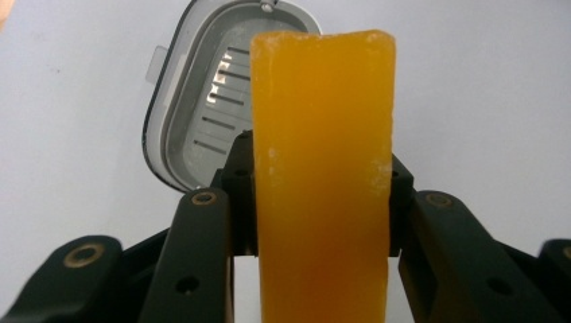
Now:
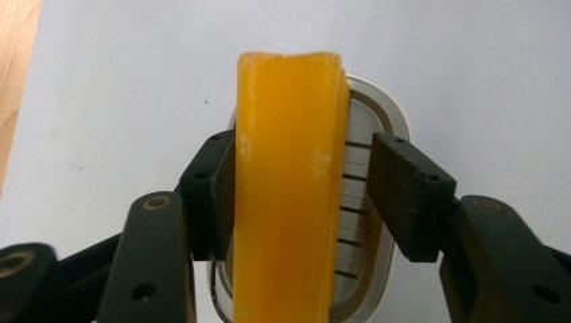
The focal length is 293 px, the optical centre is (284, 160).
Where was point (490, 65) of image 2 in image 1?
[413, 30]
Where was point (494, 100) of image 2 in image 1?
[413, 58]
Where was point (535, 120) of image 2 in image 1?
[441, 78]
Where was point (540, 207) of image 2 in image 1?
[438, 148]
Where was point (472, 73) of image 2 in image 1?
[398, 35]
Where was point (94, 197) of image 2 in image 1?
[68, 98]
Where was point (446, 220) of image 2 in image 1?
on the gripper
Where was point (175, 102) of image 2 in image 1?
[155, 27]
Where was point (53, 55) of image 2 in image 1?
out of view
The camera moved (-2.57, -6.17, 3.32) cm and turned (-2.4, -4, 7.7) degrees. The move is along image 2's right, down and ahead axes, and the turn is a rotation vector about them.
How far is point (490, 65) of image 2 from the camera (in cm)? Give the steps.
In image 1: (413, 30)
Lens distortion: small
Corrected for the turn = (413, 30) rotated by (2.4, 4, -7.7) degrees = (421, -8)
Shift in y = -8 - 65 = -73 px
Pixels from centre = -8 - 160 = -168 px
Depth = (focal length * move down - pixels from centre * move ahead) / shift = (293 * (-6.17) - (-168) * 3.32) / (-73) = (-1807.81 - (-557.76)) / (-73) = -1250.05 / (-73) = 17.1 cm
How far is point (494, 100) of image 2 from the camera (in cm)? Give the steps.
In image 1: (413, 58)
Lens distortion: small
Corrected for the turn = (413, 58) rotated by (2.4, 4, -7.7) degrees = (424, 22)
Shift in y = 22 - 100 = -78 px
Pixels from centre = 22 - 160 = -138 px
Depth = (focal length * move down - pixels from centre * move ahead) / shift = (293 * (-6.17) - (-138) * 3.32) / (-78) = (-1807.81 - (-458.16)) / (-78) = -1349.65 / (-78) = 17.3 cm
